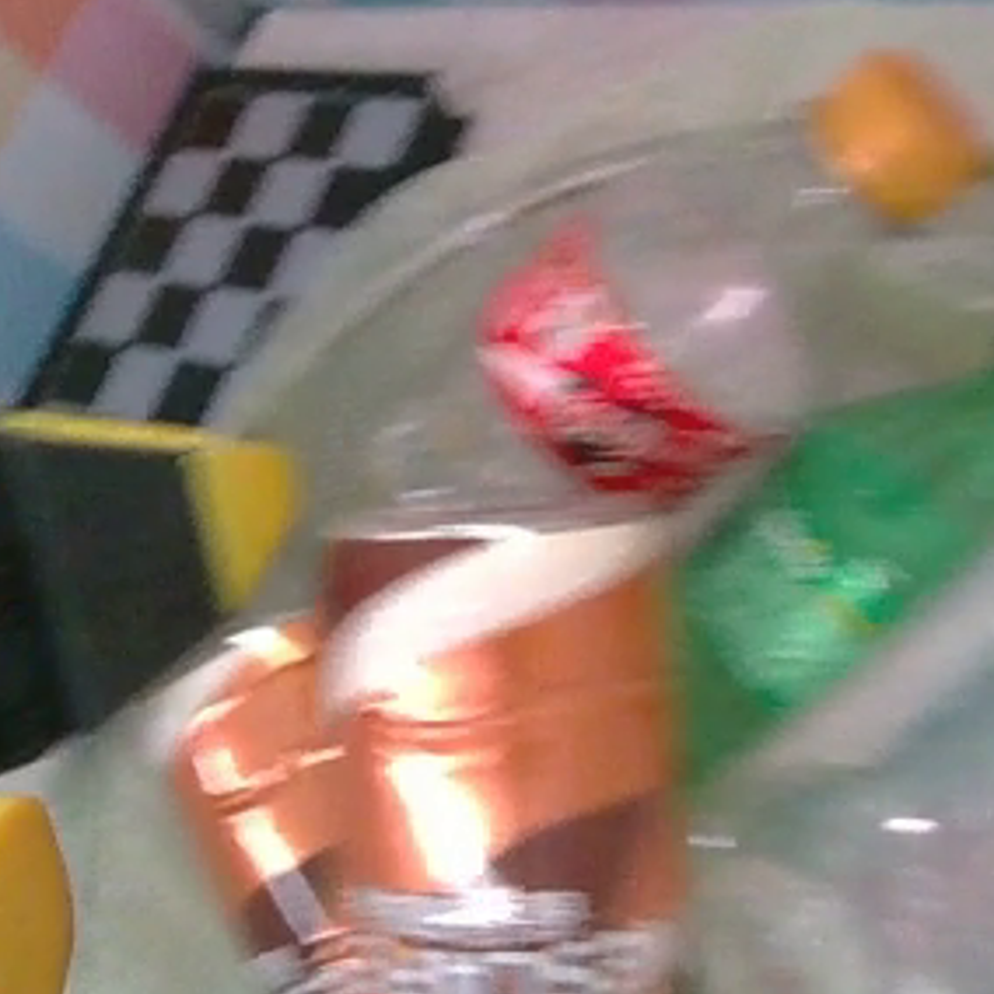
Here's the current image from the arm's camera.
Horizontally in the photo, is the path from the chessboard at (274, 159) to the yellow cap at (897, 134) to the right or to the left?
Right
At a 7 cm opening, is the yellow cap at (897, 134) too wide for the gripper fingers? Answer yes or no.
No
Hey, can you tell me whether the chessboard at (274, 159) is closer to the camera or farther from it than the yellow cap at (897, 134)?
Farther
